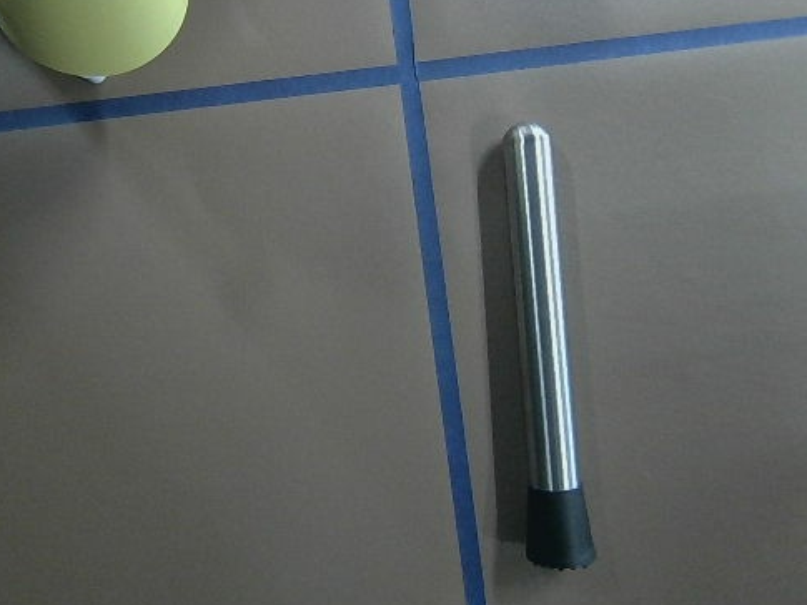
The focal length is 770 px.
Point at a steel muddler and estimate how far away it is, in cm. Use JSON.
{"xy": [539, 368], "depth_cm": 36.5}
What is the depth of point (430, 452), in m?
0.38
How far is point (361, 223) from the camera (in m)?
0.38
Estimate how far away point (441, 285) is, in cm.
38.0
